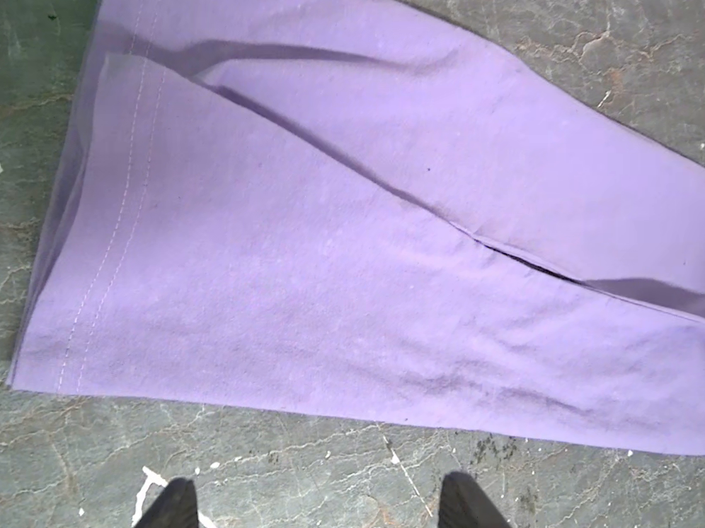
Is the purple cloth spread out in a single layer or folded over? Folded over, in layers
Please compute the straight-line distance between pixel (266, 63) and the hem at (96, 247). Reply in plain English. Best guess: 0.109 metres.
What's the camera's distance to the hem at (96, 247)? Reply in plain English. Maybe 0.182 metres.
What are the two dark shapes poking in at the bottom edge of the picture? Probably the gripper's fingertips
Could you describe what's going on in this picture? A piece of light purple fabric, possibly a garment, lies on a grey-green surface with pale, vein-like cracks. It has a double row of stitching near its left end and some soft creases. Two dark tips, likely from the gripper, show at the bottom edge.
